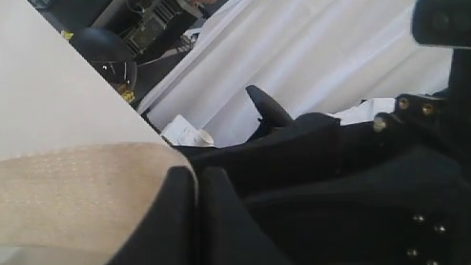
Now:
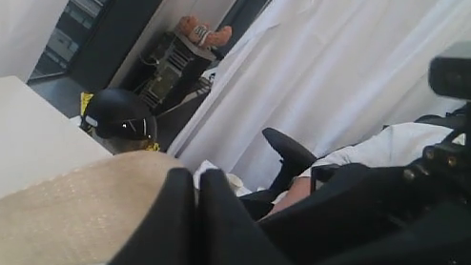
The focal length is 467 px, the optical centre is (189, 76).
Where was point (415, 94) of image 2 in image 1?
[396, 75]
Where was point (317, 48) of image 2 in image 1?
[307, 17]
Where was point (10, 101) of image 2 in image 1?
[5, 11]
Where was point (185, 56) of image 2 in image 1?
[172, 9]
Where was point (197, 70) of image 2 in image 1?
[181, 26]
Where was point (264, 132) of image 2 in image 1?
[248, 88]
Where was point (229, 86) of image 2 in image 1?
[213, 45]
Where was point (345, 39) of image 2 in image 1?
[335, 12]
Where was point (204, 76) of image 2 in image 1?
[186, 35]
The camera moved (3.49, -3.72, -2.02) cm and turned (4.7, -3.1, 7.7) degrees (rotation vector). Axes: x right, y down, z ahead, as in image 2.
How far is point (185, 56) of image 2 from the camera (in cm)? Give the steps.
In image 1: (172, 9)
Lens distortion: small
Without the rotation = (172, 9) rotated by (-4.7, 3.1, -7.7) degrees = (191, 49)
Disparity in y = 49 − 56 = -7 px, too small to triangulate
Estimated depth ≈ 252.1 cm
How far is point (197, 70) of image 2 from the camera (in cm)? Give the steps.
In image 1: (181, 26)
Lens distortion: small
Without the rotation = (181, 26) rotated by (-4.7, 3.1, -7.7) degrees = (202, 64)
Disparity in y = 64 − 70 = -6 px, too small to triangulate
Estimated depth ≈ 270.0 cm
